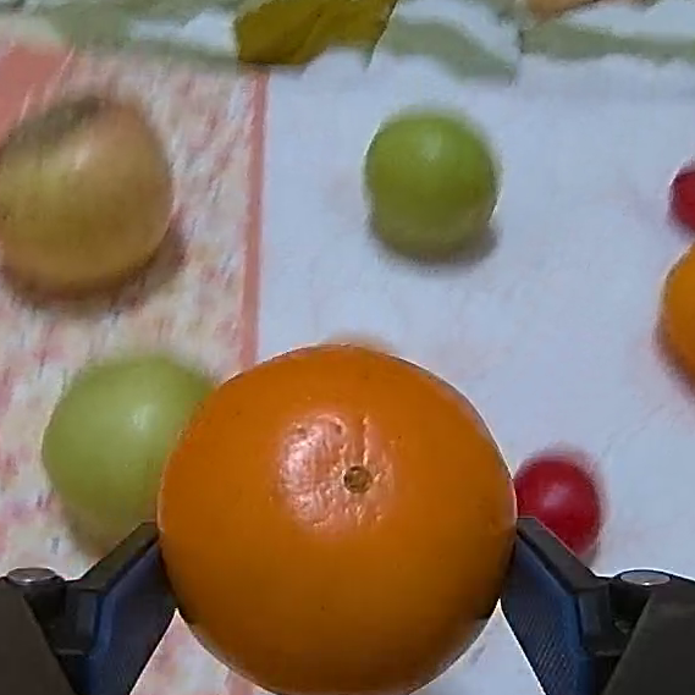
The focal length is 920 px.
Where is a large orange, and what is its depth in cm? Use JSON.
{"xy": [337, 509], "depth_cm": 12.2}
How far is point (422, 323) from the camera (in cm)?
32.7
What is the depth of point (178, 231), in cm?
35.7
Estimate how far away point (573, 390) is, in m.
0.31
